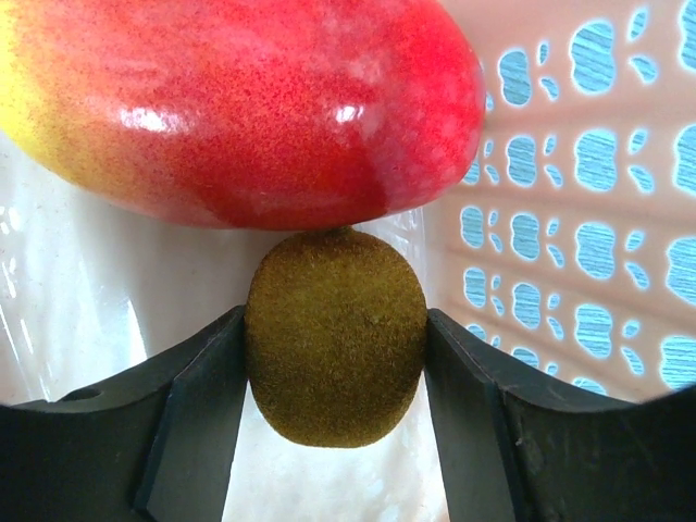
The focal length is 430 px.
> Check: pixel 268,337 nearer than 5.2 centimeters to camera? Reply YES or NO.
NO
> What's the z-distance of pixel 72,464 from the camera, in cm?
5.4 centimeters
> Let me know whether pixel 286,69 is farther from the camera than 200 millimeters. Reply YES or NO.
NO
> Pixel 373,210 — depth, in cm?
11.1 centimeters
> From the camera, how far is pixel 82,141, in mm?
82 millimeters
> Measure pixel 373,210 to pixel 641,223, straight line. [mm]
61 millimeters
